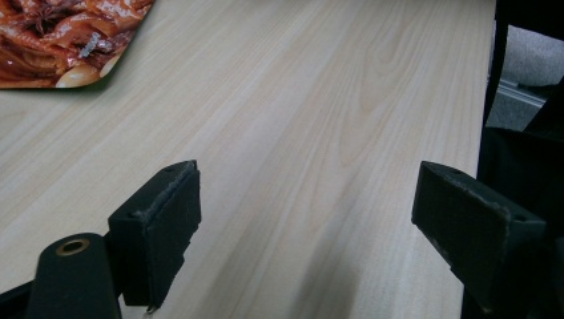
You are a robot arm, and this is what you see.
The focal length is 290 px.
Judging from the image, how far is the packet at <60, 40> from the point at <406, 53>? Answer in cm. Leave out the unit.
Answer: 22.6
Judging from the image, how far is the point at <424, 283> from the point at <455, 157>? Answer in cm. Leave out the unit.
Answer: 7.6
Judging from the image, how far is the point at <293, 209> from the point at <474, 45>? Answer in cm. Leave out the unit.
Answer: 19.8
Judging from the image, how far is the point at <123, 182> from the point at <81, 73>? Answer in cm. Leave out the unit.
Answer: 7.4
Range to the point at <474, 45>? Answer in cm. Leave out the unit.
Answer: 21.9
